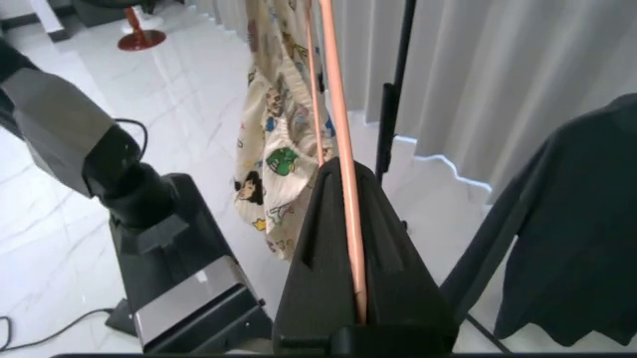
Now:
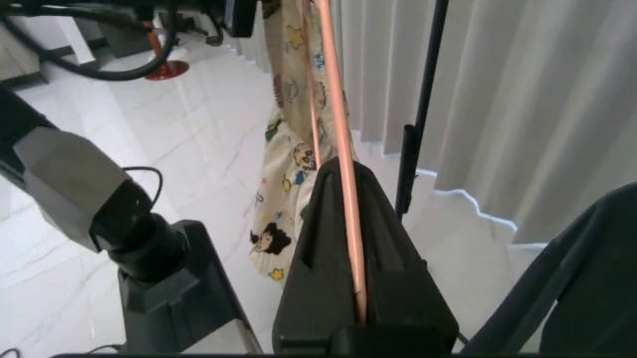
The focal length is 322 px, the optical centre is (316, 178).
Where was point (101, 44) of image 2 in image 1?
[69, 12]
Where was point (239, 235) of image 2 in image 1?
[225, 202]
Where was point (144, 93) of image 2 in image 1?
[120, 64]
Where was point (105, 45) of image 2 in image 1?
[73, 13]
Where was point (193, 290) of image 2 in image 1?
[184, 234]
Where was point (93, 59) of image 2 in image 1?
[61, 27]
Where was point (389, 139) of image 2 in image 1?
[371, 107]
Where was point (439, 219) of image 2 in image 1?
[419, 183]
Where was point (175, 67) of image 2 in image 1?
[151, 36]
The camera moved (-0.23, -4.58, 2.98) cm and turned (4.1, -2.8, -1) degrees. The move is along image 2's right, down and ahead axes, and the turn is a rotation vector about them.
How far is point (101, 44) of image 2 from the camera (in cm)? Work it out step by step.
Match in image 1: (69, 12)
Lens distortion: small
Without the rotation = (69, 12) rotated by (-4.1, 2.8, 1) degrees = (103, 41)
Shift in y = 41 - 44 = -3 px, too small to triangulate
Depth by eye ~ 309.6 cm
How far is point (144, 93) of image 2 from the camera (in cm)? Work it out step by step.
Match in image 1: (120, 64)
Lens distortion: small
Without the rotation = (120, 64) rotated by (-4.1, 2.8, 1) degrees = (147, 89)
Shift in y = 89 - 93 = -4 px, too small to triangulate
Depth by eye ~ 253.6 cm
